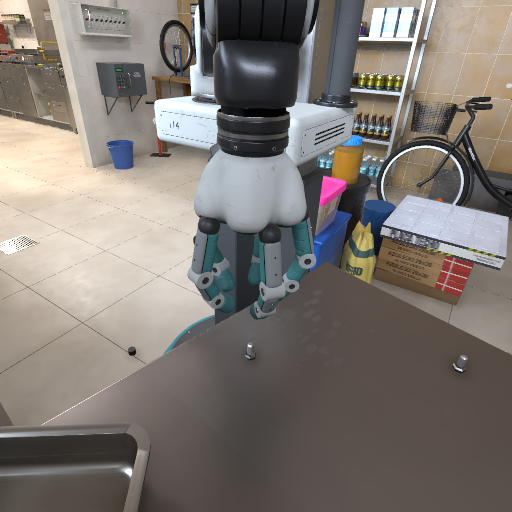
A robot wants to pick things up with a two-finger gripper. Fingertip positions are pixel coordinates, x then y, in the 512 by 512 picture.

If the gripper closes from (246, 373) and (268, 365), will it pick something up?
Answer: No

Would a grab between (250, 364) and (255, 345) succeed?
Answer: Yes

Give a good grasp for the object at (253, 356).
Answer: [[230, 348], [270, 362]]

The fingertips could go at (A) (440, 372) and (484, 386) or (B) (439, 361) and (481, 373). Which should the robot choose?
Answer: B

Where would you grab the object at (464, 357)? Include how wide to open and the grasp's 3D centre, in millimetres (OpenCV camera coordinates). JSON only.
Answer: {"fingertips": [[435, 359], [485, 375]], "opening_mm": 54, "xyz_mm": [244, 133, 405]}

